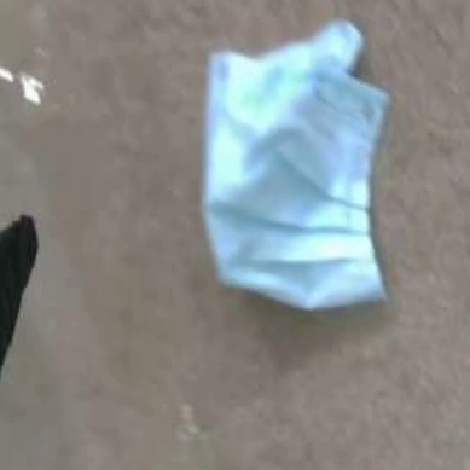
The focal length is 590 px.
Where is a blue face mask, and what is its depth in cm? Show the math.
Location: (291, 122)
Opposite edges: (206, 163), (371, 165)
Size in pixels = √((371 − 206)² + (165 − 163)²) = 165 px
Actual size ≈ 7.8 cm
Depth = focal length × actual size ÷ size in pixels = 590 × 7.8 ÷ 165 = 27.9 cm
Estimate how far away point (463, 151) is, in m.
0.267
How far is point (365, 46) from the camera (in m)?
0.284
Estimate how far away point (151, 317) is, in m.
0.324
